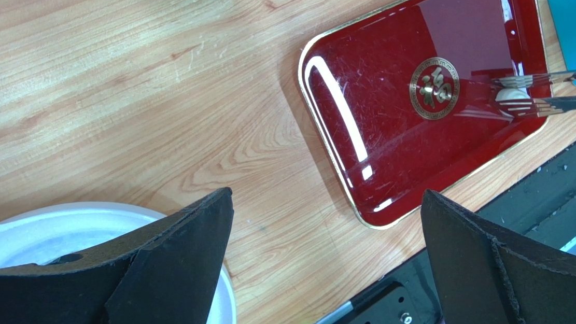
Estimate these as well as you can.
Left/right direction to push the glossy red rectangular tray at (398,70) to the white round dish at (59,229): left.
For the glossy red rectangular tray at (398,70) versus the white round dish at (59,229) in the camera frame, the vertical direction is up.
